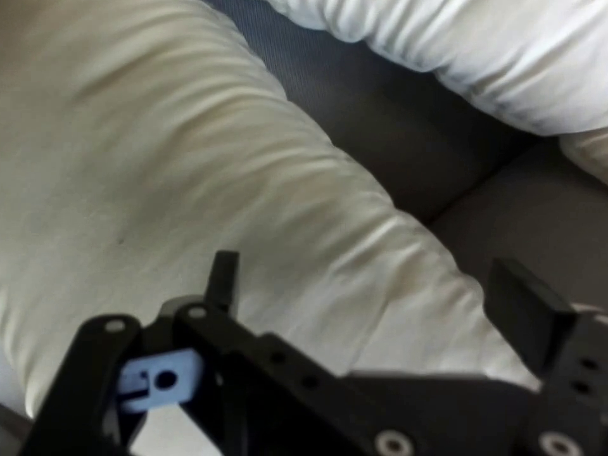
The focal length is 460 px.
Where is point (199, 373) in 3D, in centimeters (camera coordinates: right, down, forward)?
(-2.6, 3.5, 11.2)

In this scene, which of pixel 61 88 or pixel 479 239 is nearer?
pixel 61 88

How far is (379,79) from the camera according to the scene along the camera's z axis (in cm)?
36.8

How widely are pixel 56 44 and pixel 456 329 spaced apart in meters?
0.247

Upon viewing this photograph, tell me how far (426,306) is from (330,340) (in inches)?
1.70

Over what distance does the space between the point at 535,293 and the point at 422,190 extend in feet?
0.900

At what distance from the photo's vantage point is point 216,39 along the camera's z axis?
0.837 ft

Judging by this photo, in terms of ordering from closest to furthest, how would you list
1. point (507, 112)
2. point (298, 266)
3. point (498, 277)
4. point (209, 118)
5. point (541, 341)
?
1. point (541, 341)
2. point (498, 277)
3. point (298, 266)
4. point (209, 118)
5. point (507, 112)

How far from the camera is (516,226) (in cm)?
33.3

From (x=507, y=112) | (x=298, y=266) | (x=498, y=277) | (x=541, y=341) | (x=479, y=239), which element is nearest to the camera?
(x=541, y=341)

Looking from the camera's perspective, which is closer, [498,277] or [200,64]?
[498,277]

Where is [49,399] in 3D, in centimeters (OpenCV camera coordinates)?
(-4.6, 3.1, 8.1)

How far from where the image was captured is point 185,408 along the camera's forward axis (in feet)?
0.372

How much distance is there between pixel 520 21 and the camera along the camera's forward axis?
0.219 m

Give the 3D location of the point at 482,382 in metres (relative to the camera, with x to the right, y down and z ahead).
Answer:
(0.036, 0.032, 0.098)

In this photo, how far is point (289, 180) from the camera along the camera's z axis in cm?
21.7

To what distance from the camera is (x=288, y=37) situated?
35.4 centimetres

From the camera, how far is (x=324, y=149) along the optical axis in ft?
0.783

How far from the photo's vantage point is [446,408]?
8.9 centimetres

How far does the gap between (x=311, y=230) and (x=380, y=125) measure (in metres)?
0.202

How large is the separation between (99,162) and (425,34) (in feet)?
0.582

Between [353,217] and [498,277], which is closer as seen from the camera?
[498,277]

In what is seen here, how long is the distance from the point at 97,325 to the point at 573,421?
0.305ft
